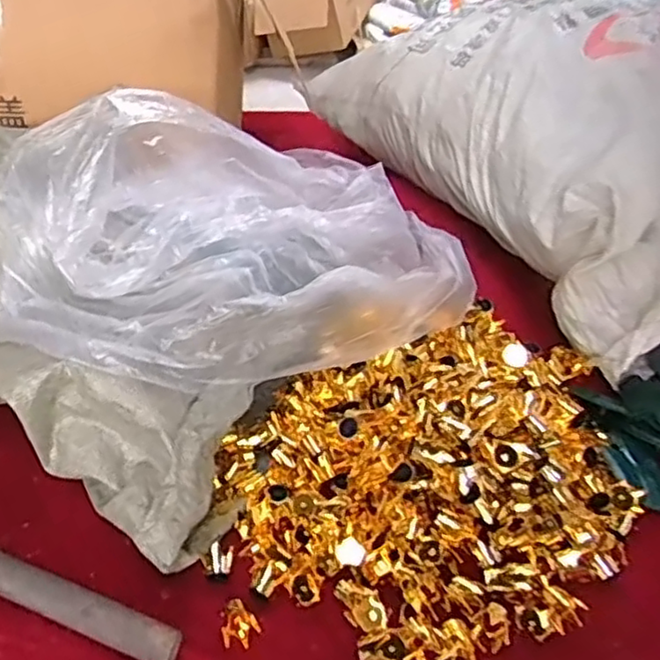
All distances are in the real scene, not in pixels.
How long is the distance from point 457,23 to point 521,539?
842mm

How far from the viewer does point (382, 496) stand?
635 mm

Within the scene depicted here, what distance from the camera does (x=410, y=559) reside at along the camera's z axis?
1.966ft

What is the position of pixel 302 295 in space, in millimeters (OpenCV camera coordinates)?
(-27, -33, 618)

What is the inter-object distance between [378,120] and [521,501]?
2.382 feet

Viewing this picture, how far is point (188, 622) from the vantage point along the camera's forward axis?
555 mm

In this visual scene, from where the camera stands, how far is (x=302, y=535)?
0.617 metres

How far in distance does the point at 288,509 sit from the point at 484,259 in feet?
1.967

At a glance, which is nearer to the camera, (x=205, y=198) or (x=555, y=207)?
(x=205, y=198)

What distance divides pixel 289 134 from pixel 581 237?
2.508 ft

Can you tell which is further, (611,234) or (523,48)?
(523,48)

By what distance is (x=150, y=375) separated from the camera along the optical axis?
59.7 cm

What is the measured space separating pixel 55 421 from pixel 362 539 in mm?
298

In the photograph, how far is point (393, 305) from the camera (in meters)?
0.741

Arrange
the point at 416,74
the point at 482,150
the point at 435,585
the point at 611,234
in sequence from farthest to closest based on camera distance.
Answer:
the point at 416,74 > the point at 482,150 > the point at 611,234 > the point at 435,585

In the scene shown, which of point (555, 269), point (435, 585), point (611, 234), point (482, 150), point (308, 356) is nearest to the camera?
point (435, 585)

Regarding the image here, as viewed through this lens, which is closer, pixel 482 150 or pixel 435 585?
pixel 435 585

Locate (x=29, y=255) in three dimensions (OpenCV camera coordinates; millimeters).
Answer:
(-342, -83, 711)

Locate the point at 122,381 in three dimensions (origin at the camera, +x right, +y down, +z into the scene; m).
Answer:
(-0.192, 0.048, 0.603)

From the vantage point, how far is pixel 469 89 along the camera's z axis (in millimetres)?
982

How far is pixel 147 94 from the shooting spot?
68.2 cm

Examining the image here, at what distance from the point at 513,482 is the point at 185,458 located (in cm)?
29.8

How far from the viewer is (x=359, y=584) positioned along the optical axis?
580mm
